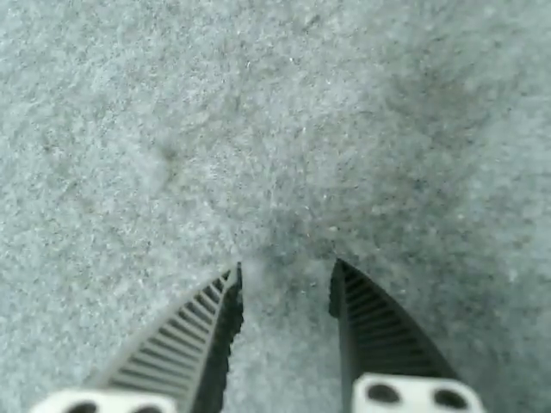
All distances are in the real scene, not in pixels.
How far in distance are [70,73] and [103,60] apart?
2.2 cm

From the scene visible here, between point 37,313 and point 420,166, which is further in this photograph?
point 37,313

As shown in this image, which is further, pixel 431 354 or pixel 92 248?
pixel 92 248

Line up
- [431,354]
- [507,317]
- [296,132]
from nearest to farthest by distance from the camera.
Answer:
[431,354], [507,317], [296,132]

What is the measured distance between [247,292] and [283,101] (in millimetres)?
82

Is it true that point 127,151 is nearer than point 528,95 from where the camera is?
No

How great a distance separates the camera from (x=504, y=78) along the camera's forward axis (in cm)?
14.2

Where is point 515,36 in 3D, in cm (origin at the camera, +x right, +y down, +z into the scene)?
(8.9, -6.3, 14.3)

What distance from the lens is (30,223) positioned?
0.653 ft

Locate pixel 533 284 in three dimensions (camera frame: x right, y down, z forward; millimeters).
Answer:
(85, 25, 127)

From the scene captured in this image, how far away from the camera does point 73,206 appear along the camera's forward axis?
0.19 meters

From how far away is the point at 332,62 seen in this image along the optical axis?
164 mm

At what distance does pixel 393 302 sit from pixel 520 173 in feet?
0.23

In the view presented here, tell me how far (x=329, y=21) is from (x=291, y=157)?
0.06 m

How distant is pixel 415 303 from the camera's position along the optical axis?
137 millimetres

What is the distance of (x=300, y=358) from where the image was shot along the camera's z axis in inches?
5.75

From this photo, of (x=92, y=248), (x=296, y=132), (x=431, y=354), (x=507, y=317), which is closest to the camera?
(x=431, y=354)

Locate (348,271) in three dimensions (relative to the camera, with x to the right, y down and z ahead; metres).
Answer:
(0.023, 0.020, 0.122)

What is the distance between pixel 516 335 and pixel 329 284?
62 mm

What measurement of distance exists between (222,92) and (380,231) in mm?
95

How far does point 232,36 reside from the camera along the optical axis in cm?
18.3

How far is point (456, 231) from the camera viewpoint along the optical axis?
0.14m

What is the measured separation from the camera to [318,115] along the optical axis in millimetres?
162
